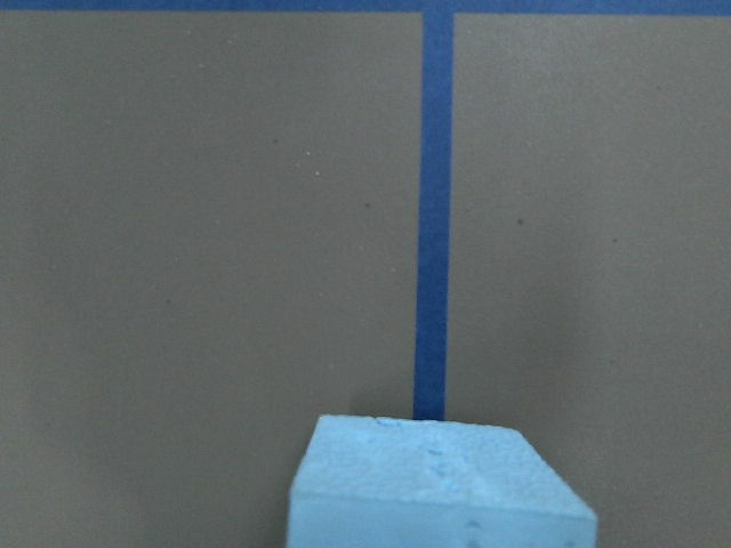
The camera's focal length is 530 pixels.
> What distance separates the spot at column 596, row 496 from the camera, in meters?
about 0.165 meters
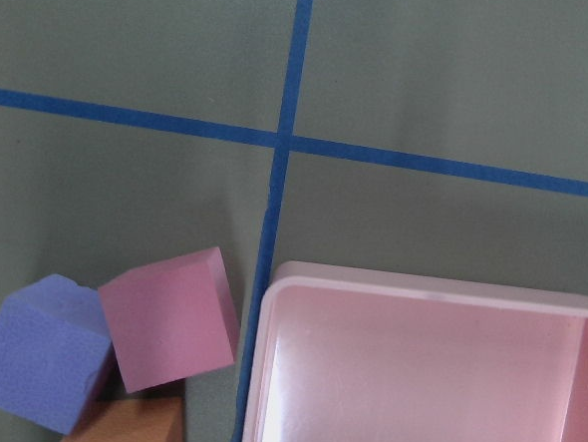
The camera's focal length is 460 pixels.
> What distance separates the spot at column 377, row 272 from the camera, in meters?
about 0.298 meters
